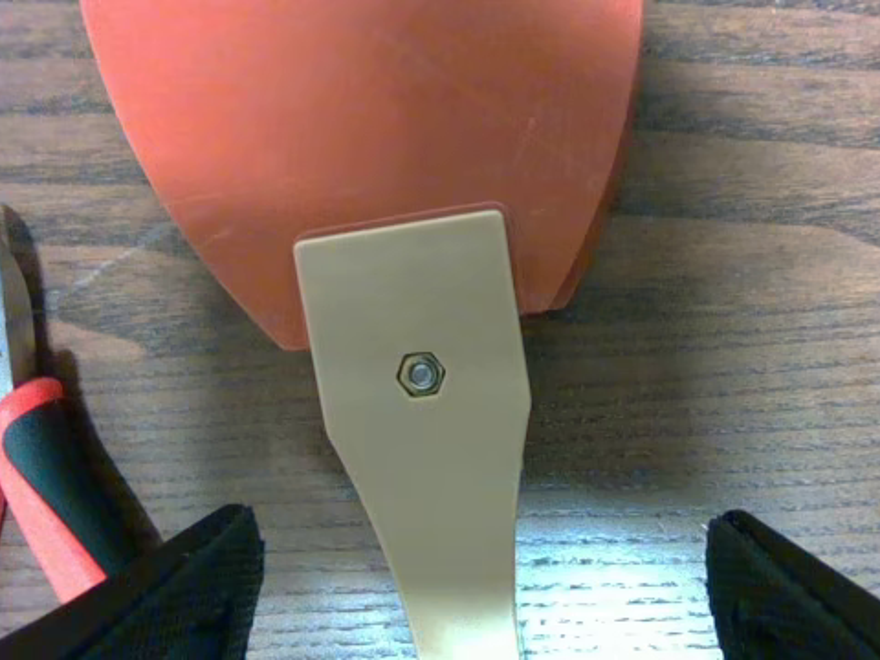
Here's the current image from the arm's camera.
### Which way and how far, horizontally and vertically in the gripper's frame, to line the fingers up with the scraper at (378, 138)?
0.7 in to the left and 2.3 in up

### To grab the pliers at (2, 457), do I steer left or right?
left

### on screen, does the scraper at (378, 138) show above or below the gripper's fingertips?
above

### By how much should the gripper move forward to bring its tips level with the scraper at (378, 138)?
1.1 in

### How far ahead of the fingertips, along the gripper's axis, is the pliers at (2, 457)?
0.4 in

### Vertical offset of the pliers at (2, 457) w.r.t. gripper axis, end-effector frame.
0.3 in up

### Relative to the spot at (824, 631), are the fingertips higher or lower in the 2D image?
higher

